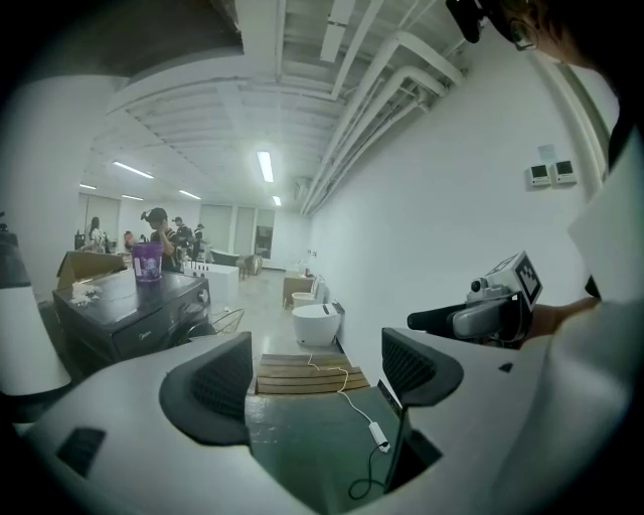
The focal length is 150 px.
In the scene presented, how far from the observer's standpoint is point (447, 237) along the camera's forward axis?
670mm

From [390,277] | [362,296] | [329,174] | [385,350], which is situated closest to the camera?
[385,350]

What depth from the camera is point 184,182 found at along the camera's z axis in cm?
325.6

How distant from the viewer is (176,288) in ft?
1.67

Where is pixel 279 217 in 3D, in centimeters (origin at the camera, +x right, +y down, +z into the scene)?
(-121.7, -134.5, 473.3)

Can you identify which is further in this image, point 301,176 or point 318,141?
point 301,176

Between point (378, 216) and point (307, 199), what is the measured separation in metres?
2.79

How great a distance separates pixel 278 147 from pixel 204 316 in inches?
90.04

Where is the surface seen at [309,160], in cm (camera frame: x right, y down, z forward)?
(-13.2, -173.6, 238.3)

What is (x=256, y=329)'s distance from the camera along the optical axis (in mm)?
2084

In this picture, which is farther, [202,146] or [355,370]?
[202,146]

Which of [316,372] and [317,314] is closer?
[316,372]

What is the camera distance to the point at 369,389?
0.95 meters

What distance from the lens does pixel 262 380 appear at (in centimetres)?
103.3

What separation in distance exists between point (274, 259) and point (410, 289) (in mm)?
4409

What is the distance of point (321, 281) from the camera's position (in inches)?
110.64

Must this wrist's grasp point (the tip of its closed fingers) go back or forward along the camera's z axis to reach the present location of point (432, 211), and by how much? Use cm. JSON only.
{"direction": "forward", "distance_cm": 66.5}

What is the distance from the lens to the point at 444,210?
0.69m

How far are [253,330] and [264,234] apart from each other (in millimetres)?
3324

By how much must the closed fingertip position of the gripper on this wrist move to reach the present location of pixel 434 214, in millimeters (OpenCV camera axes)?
(693, -321, 648)

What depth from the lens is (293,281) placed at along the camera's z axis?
300.1 cm

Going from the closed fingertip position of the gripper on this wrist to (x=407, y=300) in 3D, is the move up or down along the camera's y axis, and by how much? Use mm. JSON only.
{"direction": "down", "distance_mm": 225}

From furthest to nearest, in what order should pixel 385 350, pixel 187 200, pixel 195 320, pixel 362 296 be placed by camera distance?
pixel 187 200, pixel 362 296, pixel 195 320, pixel 385 350

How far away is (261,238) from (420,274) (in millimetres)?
4628

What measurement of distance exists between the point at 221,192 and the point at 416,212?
537.6 centimetres

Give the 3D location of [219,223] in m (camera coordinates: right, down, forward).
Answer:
(-3.194, -1.175, 4.450)

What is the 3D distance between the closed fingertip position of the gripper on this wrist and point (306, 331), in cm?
196.9
